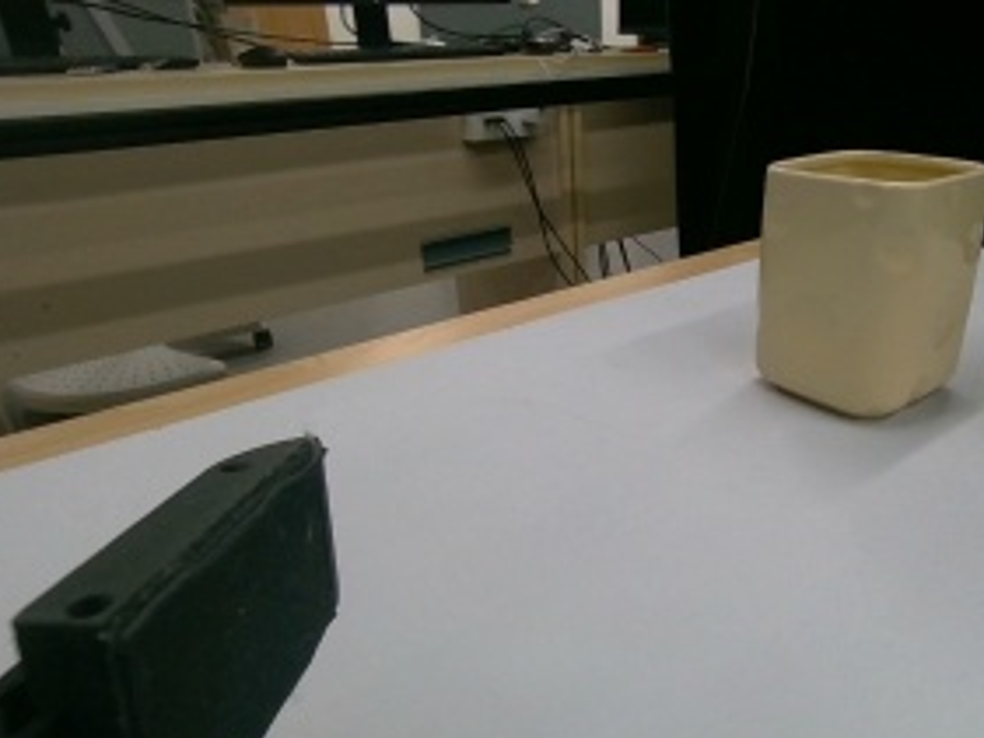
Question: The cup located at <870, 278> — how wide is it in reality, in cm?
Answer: 9.6 centimetres

